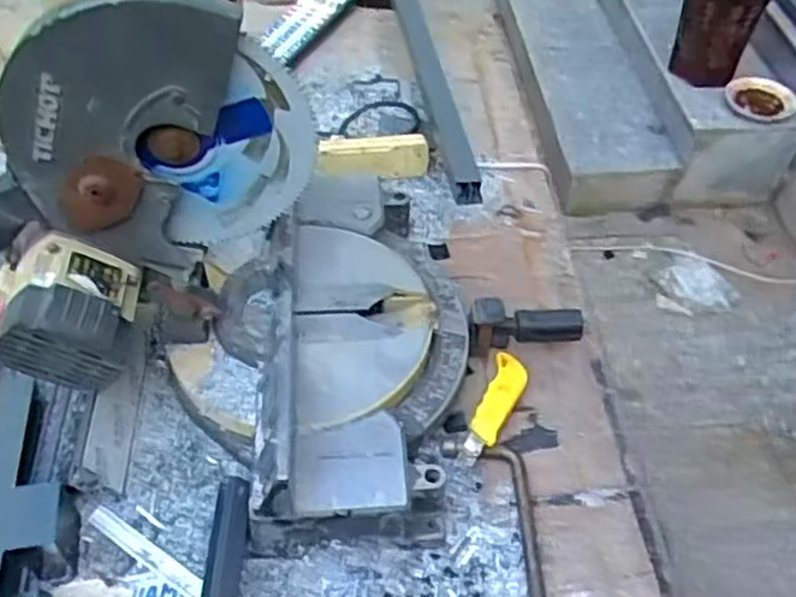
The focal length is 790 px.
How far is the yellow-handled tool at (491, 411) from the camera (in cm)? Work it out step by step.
Edge pixels: (513, 354), (474, 459)
True span across the view ≈ 12.1 cm
Apparent span = √((513 − 474)² + (459 − 354)²) = 112 px
Depth = focal length × true span ÷ apparent span = 790 × 12.1 ÷ 112 = 85.3 cm
